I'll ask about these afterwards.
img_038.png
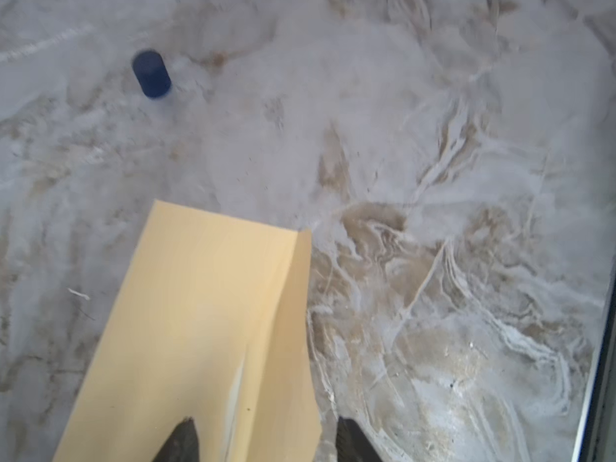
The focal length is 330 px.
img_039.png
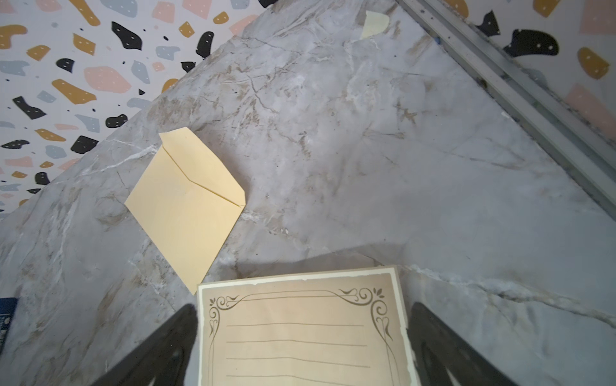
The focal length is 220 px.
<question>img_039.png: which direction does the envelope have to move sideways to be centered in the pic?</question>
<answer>Right</answer>
